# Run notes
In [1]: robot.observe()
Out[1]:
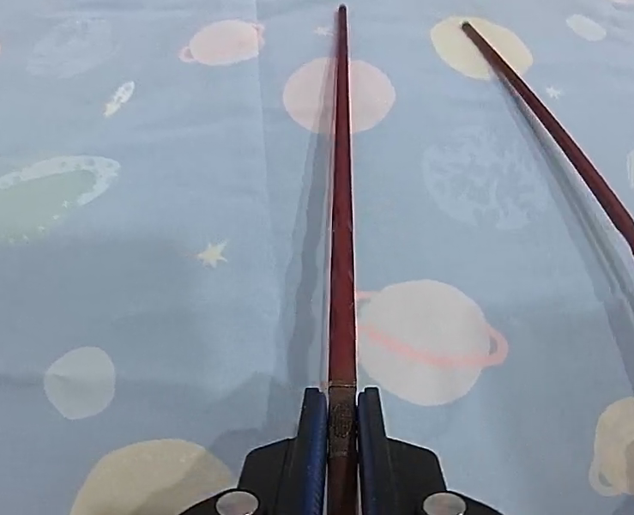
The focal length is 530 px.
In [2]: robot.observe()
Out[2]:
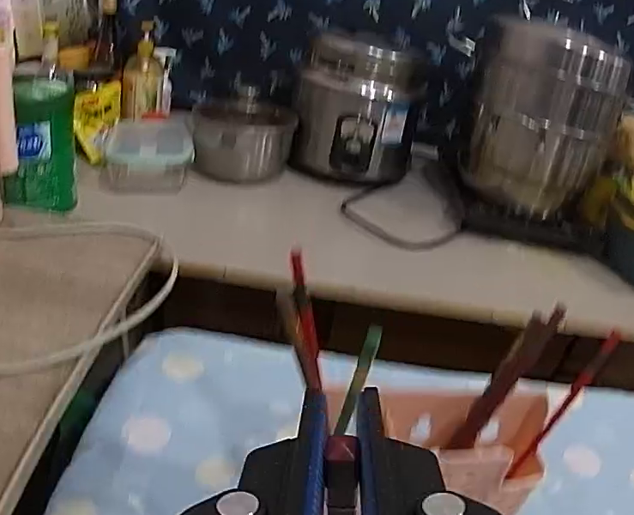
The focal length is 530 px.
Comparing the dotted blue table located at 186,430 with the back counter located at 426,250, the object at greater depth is the back counter.
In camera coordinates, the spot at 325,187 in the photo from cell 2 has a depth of 0.94 meters.
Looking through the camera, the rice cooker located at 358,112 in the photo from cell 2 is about 0.87 meters away.
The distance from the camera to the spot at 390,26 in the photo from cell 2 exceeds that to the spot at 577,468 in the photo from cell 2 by 0.57 meters.
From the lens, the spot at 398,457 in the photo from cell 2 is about 0.09 meters away.
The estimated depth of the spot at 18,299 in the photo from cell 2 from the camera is 0.50 meters.
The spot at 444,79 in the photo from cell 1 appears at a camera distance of 0.22 meters.
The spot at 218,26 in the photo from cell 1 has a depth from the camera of 0.24 meters.
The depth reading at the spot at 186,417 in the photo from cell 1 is 0.14 meters.
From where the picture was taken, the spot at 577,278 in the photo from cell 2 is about 0.80 meters away.
